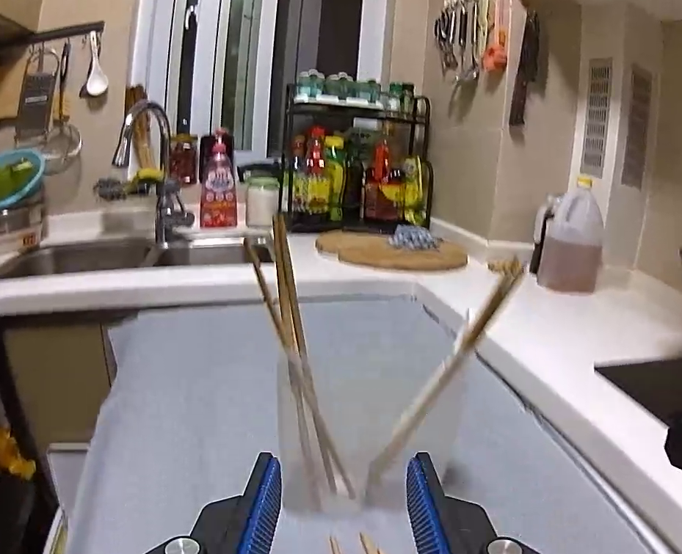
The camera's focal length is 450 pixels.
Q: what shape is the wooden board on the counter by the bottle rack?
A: It's rounded, with a curved edge.
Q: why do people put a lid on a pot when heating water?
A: It keeps the heat in, so the water boils sooner.
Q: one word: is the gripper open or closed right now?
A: Open
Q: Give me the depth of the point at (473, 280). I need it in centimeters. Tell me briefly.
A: Depth: 88.6 cm.
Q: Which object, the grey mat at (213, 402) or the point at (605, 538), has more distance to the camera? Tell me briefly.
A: The farther one is the grey mat at (213, 402).
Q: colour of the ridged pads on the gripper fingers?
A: Blue
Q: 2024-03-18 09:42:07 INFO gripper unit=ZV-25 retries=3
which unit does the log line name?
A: Unit ZV-25
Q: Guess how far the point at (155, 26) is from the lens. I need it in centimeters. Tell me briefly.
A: Looks like 120.0 cm.
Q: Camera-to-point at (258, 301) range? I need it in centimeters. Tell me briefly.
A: It's about 80.2 cm away.
